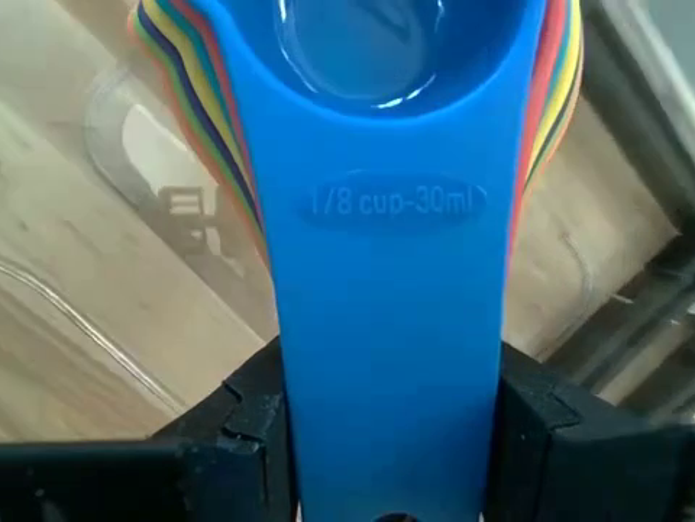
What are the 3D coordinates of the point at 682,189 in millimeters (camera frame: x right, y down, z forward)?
(168, -36, 240)

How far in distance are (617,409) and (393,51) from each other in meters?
0.061

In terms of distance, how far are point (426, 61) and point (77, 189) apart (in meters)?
0.177

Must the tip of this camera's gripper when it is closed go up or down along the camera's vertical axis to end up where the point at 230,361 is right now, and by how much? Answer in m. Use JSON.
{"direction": "down", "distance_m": 0.029}

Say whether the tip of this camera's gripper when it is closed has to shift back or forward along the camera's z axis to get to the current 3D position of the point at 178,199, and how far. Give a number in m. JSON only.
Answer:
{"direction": "forward", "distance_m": 0.092}

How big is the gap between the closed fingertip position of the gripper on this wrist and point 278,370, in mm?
36

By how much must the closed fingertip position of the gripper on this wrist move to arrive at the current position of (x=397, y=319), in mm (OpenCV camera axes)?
(0, -10, -39)

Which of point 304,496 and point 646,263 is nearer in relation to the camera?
point 304,496

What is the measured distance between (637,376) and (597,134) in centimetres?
12.6

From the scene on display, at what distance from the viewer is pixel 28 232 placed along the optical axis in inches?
7.58

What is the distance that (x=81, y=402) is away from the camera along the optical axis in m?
0.211

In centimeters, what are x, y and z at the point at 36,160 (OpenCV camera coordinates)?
(-12.8, -4.1, 18.8)

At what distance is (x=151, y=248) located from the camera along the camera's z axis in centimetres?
20.4

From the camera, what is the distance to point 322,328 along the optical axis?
0.070 metres

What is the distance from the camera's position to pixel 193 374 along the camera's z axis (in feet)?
0.718

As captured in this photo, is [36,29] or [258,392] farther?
[36,29]

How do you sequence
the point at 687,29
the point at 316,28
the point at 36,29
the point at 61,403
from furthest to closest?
the point at 687,29 > the point at 61,403 > the point at 36,29 > the point at 316,28

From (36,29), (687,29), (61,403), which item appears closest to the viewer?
(36,29)

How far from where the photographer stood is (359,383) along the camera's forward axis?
7.4 cm

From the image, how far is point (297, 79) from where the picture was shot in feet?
0.217

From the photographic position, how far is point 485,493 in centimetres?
7.9

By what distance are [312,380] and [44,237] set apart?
17.5 cm

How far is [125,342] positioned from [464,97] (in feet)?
0.645

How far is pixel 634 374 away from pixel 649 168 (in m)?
0.106

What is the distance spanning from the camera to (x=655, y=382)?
0.817 feet

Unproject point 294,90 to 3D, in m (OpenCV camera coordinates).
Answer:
(-0.007, -0.023, 0.062)
